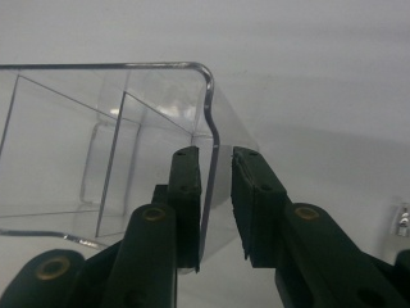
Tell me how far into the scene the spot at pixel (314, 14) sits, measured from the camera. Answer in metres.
0.169 metres
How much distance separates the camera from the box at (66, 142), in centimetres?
21.3 centimetres
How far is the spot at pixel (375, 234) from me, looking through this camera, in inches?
5.7 inches
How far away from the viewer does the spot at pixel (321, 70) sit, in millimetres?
163 millimetres
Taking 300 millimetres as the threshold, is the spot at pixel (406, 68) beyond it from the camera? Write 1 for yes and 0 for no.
0
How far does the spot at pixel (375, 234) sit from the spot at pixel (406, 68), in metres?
0.087 metres
